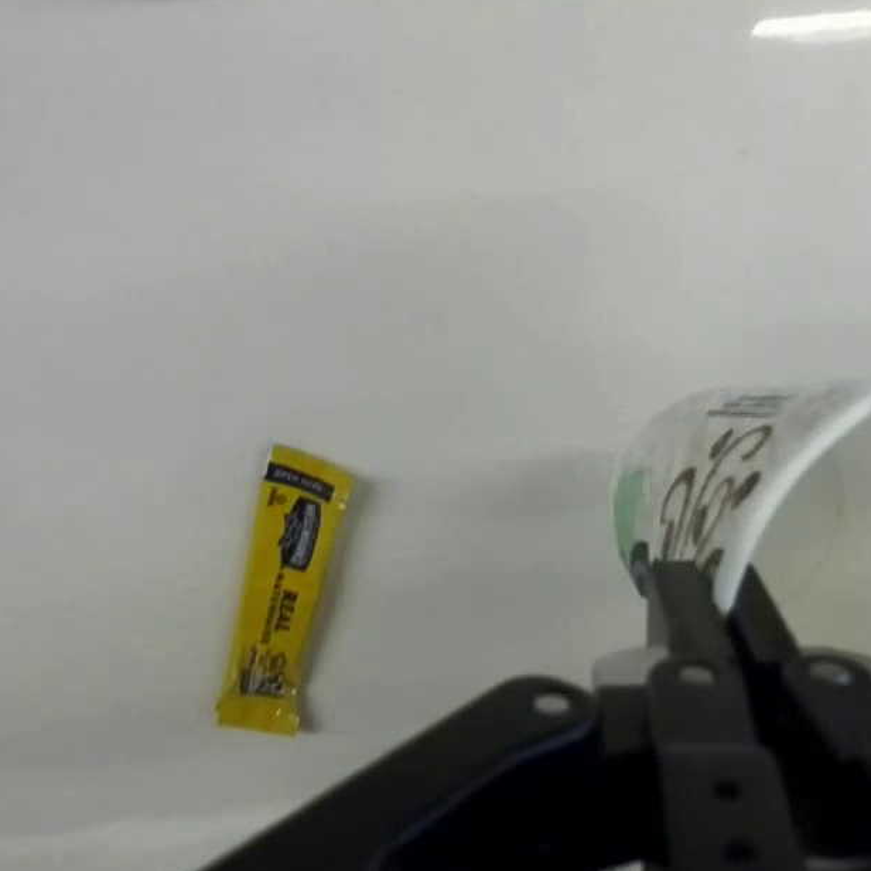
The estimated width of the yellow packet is 2.7 centimeters.
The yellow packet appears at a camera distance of 33.6 centimeters.
